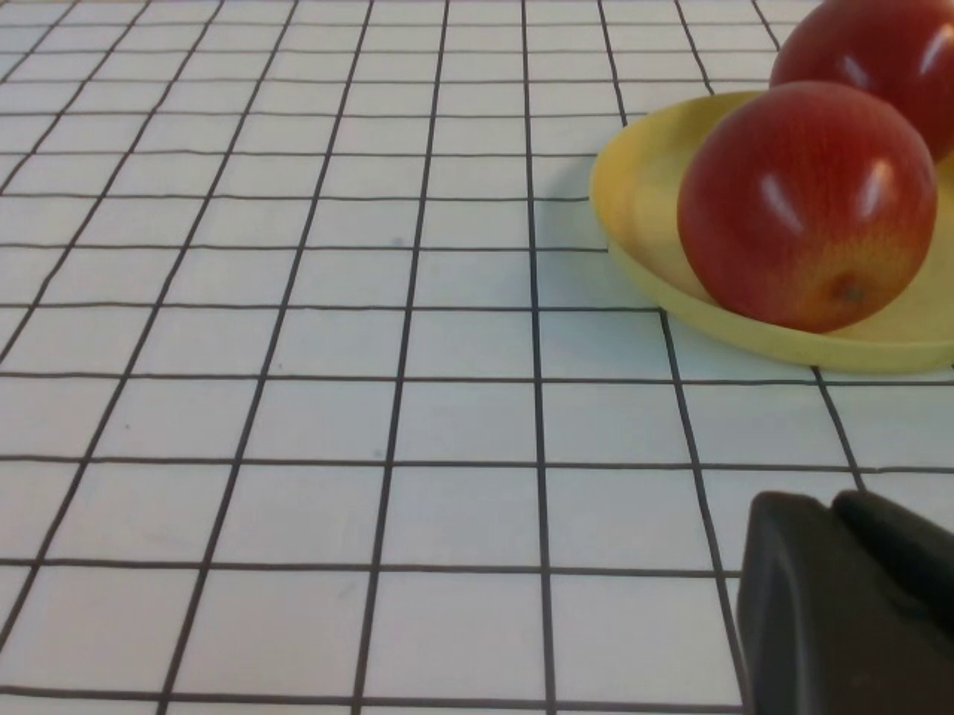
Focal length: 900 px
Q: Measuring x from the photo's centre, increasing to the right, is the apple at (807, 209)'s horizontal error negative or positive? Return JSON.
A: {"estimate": "positive"}
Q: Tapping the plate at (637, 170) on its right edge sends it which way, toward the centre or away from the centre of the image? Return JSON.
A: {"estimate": "toward the centre"}
